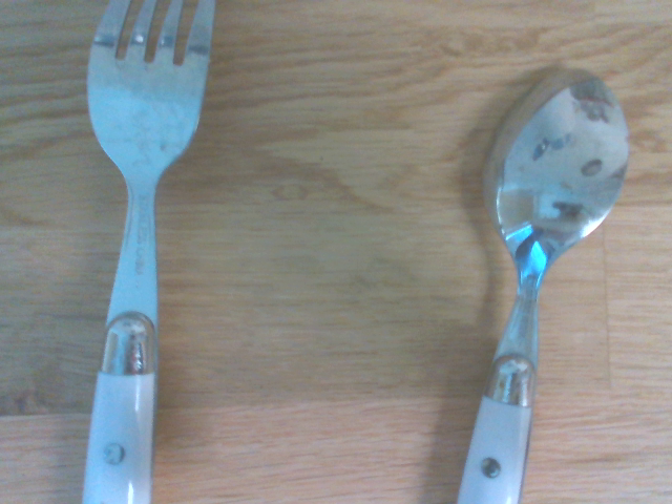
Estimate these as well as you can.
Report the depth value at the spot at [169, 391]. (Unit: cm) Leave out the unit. 16.9
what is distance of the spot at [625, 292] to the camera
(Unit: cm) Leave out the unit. 17.6
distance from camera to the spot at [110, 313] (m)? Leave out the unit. 0.156
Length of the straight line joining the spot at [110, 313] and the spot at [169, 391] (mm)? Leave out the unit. 28
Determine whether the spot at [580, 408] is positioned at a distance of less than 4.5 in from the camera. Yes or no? no
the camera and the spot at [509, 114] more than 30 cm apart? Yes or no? no
